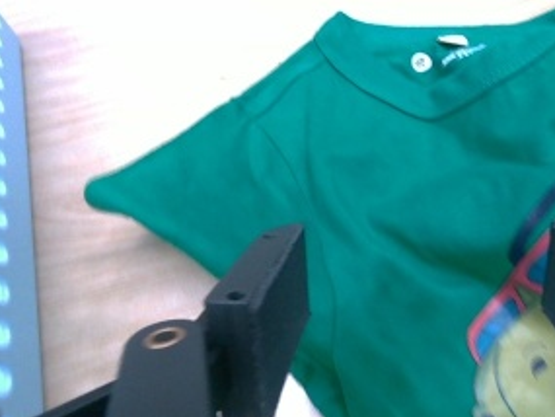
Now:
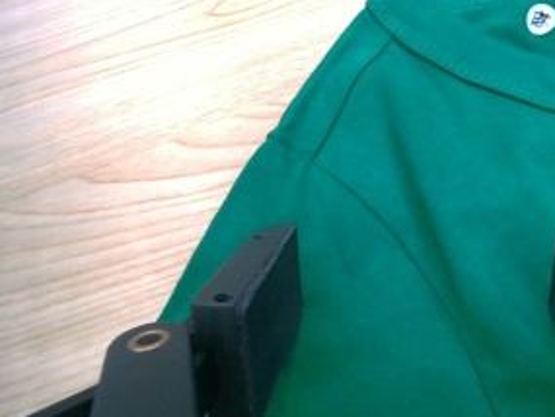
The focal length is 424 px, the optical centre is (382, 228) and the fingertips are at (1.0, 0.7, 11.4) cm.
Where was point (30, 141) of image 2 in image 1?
[86, 162]
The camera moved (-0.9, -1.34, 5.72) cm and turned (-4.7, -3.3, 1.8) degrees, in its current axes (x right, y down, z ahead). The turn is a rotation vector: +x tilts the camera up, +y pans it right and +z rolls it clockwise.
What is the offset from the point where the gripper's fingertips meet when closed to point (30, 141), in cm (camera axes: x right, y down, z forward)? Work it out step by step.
In image 1: (86, 162)
Lens distortion: small
Corrected for the turn = (86, 162) rotated by (4.7, 3.3, -1.8) degrees = (115, 138)
Parallax in x = 115 - 30 = 85 px
Pixels from centre = 115 - 382 = -267 px
Depth = (focal length * move right - pixels from centre * move ahead) / parallax = (424 * (-0.9) - (-267) * 5.72) / 85 = (-381.6 - (-1527.24)) / 85 = 1145.64 / 85 = 13.5 cm
Right of the camera = (x - centre x) * depth / focal length = (30 - 382) * 13.5 / 424 = -11.2 cm
Down from the camera = (y - centre y) * depth / focal length = (141 - 228) * 13.5 / 424 = -2.8 cm
From the fingertips = (right, down, depth) - fingertips = (-11.2, -2.8, 13.5) - (1.0, 0.7, 11.4) = (-12.2, -3.5, 2.1) cm
Between the fingers? no
